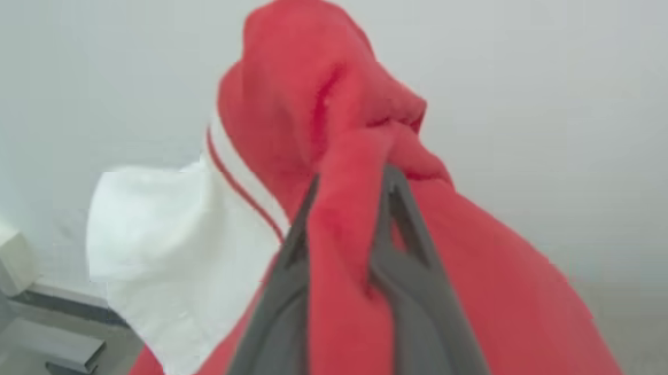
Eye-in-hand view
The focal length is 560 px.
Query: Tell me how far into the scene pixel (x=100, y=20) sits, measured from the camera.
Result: 60.7 cm.
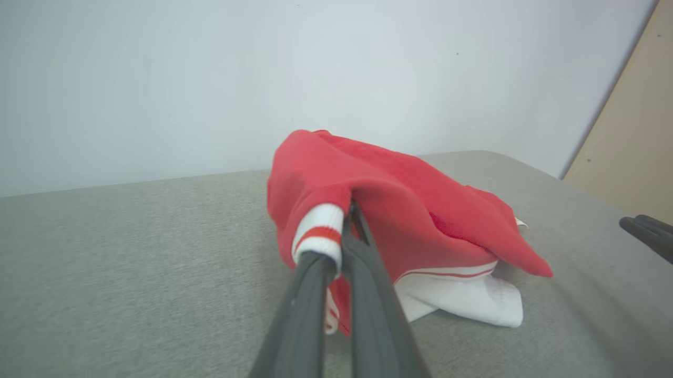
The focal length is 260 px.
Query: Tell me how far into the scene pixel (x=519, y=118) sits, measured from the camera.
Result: 86.4 cm.
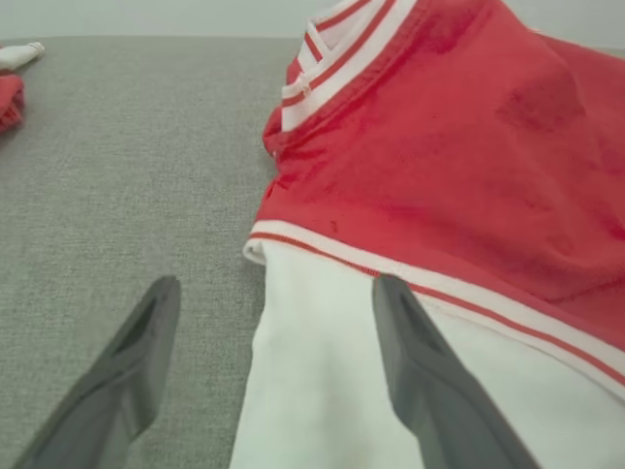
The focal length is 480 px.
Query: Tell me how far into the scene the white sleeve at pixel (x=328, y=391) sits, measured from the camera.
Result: 15.2 cm.
